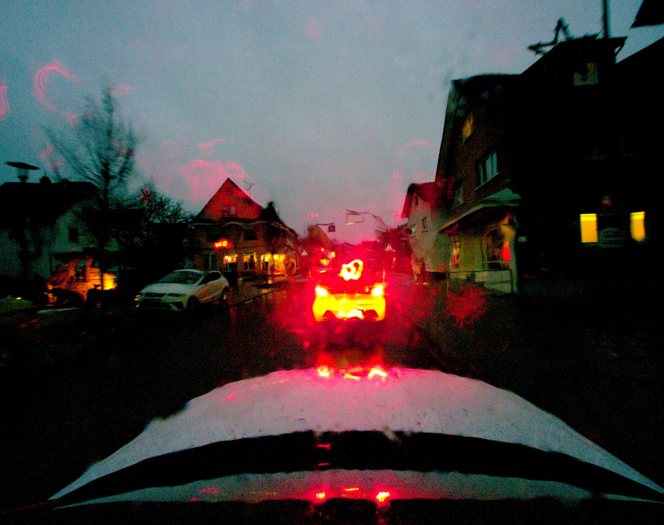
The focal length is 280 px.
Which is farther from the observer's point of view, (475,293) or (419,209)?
(419,209)

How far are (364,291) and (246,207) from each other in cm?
3450

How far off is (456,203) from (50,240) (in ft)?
117

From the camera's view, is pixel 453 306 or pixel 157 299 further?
pixel 157 299

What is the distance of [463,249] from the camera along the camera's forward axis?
15.1m

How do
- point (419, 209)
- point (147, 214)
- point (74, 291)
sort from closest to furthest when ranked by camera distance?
1. point (147, 214)
2. point (74, 291)
3. point (419, 209)

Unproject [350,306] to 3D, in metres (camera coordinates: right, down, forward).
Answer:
(0.43, 0.95, 6.05)

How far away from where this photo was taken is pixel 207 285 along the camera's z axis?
36.8ft

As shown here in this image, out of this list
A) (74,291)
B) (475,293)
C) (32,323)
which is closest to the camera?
(32,323)

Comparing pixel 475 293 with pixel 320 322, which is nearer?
pixel 320 322

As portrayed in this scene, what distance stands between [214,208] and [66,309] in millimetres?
32446

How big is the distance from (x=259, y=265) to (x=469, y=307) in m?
32.5

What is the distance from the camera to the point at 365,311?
6.01 m

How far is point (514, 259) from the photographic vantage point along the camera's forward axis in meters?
9.78

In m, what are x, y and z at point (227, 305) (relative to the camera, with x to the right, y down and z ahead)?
(-4.15, 1.70, 11.47)

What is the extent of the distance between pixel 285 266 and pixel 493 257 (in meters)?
29.0

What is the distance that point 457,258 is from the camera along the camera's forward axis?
17008 mm

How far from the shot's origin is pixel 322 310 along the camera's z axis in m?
6.12

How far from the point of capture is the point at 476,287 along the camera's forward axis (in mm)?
12436

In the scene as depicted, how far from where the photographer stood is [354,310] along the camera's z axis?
6003mm

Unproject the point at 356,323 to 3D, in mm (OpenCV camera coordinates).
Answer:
(545, 1306, 5935)

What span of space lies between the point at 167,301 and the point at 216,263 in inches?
1152

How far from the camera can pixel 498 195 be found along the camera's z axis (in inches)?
388
